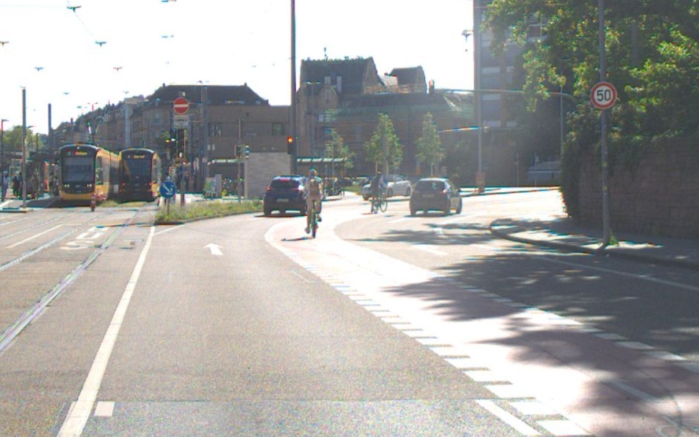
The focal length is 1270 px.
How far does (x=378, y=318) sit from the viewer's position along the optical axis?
14.8m

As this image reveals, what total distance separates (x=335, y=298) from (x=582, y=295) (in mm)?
3404

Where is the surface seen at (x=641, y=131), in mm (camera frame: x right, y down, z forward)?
(9042, -2571, 40000)

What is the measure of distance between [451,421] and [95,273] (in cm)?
1421

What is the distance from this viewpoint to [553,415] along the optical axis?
28.6 feet

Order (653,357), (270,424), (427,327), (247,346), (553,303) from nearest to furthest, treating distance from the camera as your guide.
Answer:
1. (270,424)
2. (653,357)
3. (247,346)
4. (427,327)
5. (553,303)

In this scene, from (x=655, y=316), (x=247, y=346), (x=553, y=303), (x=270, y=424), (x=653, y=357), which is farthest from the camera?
(x=553, y=303)

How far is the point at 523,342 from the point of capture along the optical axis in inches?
488

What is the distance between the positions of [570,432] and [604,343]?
4.31m

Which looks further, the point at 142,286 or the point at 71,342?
the point at 142,286

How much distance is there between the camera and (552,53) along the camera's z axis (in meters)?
52.9

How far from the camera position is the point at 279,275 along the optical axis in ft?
70.8

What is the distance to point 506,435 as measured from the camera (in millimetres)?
7919

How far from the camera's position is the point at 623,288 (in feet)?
62.2

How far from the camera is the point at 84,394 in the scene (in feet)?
30.3

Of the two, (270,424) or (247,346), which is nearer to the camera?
(270,424)

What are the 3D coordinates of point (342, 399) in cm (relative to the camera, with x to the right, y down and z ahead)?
(-6, 124, 921)

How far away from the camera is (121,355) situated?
11297 mm

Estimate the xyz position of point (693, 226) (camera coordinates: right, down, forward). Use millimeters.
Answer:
(8228, 176, 31062)

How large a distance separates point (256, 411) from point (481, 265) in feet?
51.9

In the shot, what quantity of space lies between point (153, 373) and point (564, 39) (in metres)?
44.5

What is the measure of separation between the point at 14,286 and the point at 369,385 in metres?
10.6
